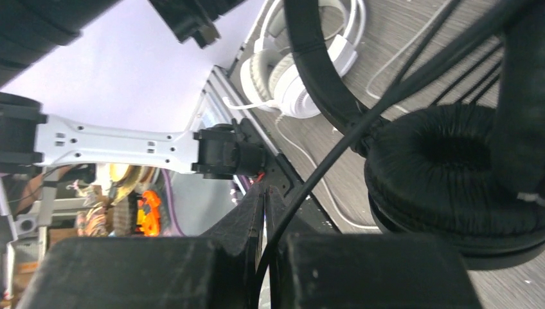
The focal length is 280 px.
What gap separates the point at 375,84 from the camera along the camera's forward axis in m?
0.380

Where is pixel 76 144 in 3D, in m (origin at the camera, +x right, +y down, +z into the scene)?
(-0.248, -0.017, 0.354)

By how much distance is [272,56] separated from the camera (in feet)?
1.411

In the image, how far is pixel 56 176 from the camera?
662mm

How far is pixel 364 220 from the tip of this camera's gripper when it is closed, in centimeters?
26.8

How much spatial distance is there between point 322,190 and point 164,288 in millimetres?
411

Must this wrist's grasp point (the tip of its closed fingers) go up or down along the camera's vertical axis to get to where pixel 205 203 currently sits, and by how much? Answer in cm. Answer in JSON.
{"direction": "down", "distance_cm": 9.3}

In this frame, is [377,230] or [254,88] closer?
[377,230]

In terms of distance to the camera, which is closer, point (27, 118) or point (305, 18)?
point (305, 18)

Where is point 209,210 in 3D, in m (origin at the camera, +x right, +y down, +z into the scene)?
(-0.144, 0.127, 0.670)

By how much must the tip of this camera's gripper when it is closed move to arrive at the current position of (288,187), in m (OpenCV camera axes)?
(0.037, 0.031, 0.323)

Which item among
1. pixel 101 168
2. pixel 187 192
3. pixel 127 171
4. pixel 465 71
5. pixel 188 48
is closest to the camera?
pixel 465 71

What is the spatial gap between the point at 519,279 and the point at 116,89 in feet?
2.455

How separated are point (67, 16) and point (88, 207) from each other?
3899 mm

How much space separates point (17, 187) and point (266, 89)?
0.640m

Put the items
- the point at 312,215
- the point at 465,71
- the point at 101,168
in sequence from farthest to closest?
1. the point at 101,168
2. the point at 312,215
3. the point at 465,71

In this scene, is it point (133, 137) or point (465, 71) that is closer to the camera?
point (465, 71)

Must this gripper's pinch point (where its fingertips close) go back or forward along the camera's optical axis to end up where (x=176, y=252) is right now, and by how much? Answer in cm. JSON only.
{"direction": "back", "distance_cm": 11.6}

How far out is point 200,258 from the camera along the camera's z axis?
37mm

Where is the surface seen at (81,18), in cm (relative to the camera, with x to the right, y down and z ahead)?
(-7.0, -5.2, 10.3)

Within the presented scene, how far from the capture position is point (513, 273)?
0.259 m

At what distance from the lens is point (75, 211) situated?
11.435ft

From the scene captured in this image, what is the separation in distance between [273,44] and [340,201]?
0.296m

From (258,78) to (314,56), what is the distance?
0.851 feet

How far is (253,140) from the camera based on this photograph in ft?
1.809

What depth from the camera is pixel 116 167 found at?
883 millimetres

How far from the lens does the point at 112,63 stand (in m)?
0.596
